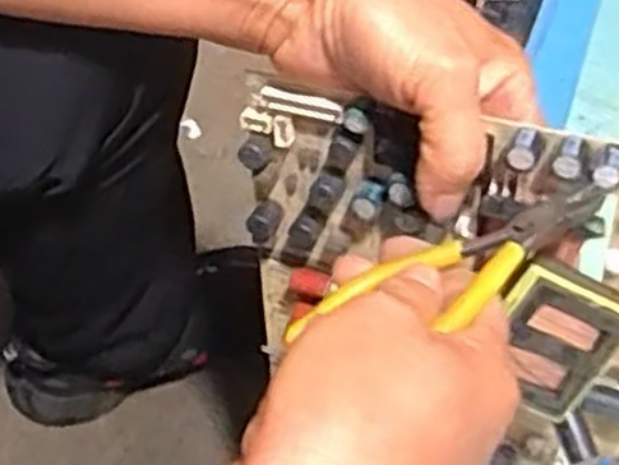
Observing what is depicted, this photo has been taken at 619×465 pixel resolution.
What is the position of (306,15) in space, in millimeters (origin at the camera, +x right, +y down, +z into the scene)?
(-1, -77, 337)

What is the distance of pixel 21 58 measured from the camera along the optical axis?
368 mm

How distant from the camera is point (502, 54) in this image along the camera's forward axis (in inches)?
13.53

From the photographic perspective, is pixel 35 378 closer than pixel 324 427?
No

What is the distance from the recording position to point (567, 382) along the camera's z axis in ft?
1.186

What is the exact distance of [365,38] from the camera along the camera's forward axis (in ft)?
1.062

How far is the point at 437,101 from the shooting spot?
318 millimetres

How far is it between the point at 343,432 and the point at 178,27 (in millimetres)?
181

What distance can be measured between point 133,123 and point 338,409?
0.215 metres

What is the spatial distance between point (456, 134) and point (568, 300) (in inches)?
2.98

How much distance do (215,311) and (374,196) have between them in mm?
350

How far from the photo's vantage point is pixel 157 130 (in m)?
0.428

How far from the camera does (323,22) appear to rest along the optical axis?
1.092ft

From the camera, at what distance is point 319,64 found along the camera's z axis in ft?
1.140

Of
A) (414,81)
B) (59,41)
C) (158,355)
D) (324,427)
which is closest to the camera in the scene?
(324,427)

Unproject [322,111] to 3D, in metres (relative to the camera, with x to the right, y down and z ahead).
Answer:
(0.005, -0.047, 0.366)

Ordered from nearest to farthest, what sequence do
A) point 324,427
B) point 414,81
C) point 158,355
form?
1. point 324,427
2. point 414,81
3. point 158,355

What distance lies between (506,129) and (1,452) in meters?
0.545

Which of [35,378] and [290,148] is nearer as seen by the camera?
[290,148]

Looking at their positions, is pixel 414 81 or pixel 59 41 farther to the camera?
pixel 59 41

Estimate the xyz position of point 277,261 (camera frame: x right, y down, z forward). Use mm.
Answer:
(-14, 13, 430)

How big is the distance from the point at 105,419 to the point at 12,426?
0.234 feet

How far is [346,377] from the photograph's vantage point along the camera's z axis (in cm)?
24.1
